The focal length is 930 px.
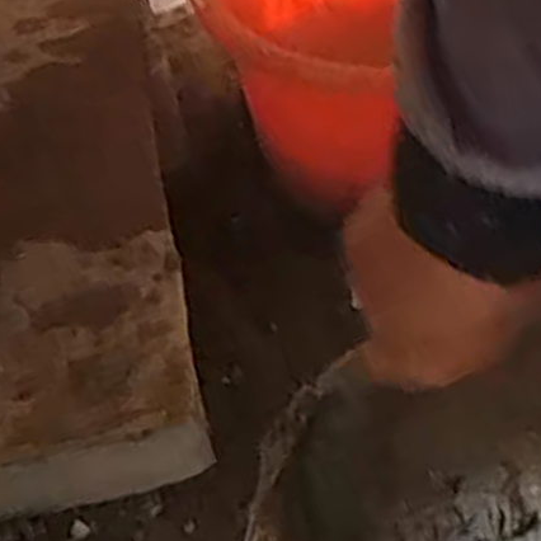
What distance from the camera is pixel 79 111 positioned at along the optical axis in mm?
622

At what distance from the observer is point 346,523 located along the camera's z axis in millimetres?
511

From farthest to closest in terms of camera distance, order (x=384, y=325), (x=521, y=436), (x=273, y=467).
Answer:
1. (x=521, y=436)
2. (x=273, y=467)
3. (x=384, y=325)

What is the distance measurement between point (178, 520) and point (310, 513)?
10.8 centimetres

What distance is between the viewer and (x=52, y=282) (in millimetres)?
540

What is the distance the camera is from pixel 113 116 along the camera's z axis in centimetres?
62.3

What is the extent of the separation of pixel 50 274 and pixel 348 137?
0.688ft

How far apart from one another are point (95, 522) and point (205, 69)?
0.396 metres

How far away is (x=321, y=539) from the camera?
50.7 cm

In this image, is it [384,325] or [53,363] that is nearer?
[384,325]

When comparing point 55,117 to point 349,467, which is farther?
point 55,117

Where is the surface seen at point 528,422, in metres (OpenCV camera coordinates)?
(0.145, 0.085, 0.521)

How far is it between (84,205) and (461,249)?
0.313 meters

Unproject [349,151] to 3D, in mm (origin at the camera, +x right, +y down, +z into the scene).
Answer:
(52, -78, 613)

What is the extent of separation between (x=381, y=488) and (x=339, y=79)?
0.245 metres

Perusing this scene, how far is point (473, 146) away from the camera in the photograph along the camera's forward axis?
11.58 inches

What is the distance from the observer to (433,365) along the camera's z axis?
15.37 inches

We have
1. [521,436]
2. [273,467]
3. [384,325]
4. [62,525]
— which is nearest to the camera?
[384,325]

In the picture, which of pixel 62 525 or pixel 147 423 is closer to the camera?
pixel 147 423

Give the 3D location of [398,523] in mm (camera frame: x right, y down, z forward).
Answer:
(70, 139, 510)

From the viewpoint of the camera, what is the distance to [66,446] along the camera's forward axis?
0.484m

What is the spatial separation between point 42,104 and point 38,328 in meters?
0.177

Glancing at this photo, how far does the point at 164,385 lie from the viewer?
1.622ft
